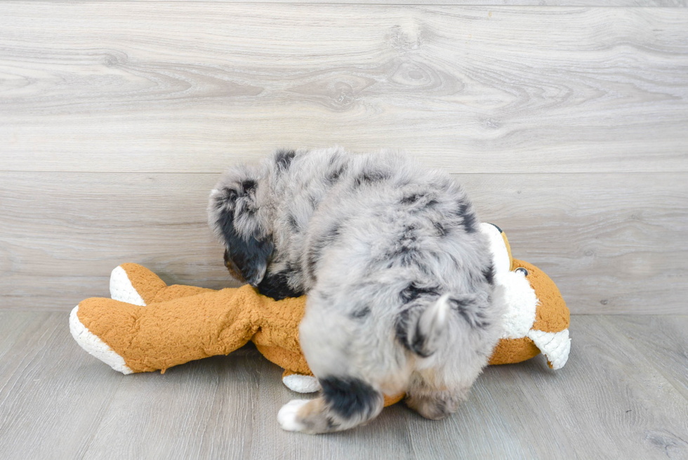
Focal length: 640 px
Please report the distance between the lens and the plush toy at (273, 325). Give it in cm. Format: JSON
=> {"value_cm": 76.1}
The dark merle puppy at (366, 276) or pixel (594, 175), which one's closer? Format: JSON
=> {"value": "dark merle puppy at (366, 276)"}
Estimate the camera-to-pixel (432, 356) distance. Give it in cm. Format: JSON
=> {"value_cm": 63.0}
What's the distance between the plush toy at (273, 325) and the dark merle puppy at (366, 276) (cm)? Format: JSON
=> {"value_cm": 17.1}
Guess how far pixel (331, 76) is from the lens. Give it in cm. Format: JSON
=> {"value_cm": 85.7}
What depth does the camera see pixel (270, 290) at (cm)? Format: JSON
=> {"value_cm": 78.5}
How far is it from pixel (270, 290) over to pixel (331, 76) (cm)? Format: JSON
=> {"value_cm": 29.7}
